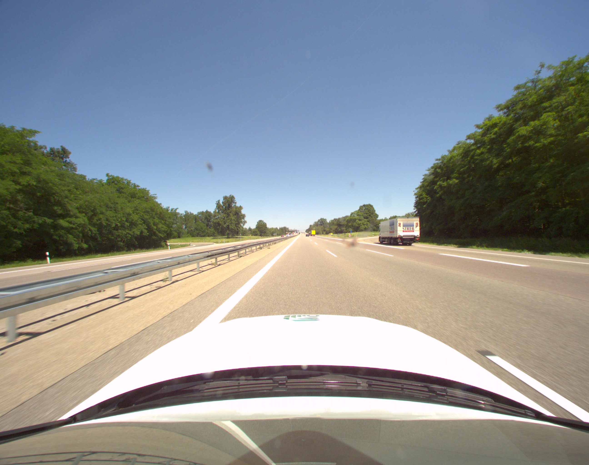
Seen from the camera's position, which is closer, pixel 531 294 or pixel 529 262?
pixel 531 294

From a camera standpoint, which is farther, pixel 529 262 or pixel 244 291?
pixel 529 262

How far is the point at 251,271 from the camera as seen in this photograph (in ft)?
30.0

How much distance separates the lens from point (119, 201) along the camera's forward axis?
3383cm

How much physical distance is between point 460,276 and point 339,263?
5098 millimetres

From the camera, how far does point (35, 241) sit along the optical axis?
26.0 metres

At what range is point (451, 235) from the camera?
36.8 m

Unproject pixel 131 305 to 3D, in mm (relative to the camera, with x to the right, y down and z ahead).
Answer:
(-3735, 1644, 4934)

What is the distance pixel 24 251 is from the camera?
25.3 m

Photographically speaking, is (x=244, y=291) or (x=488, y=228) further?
(x=488, y=228)

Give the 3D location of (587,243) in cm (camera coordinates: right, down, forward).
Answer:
(1959, 85, 1496)

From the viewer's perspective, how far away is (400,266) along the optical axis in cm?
1006

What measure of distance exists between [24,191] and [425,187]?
2249 inches

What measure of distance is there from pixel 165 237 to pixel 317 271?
55.2 m

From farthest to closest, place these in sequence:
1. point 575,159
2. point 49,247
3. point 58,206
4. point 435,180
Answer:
point 435,180 > point 58,206 > point 49,247 > point 575,159

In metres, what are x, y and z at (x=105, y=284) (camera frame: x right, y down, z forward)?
(-3.95, 1.08, 4.51)

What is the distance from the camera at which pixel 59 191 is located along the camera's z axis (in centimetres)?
2534

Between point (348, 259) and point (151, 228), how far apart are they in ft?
149

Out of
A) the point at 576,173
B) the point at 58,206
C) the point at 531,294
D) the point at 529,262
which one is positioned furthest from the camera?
the point at 58,206

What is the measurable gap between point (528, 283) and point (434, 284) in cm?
294

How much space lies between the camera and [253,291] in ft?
19.5

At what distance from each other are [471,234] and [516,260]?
2076 centimetres

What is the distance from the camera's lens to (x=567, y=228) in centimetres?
1759
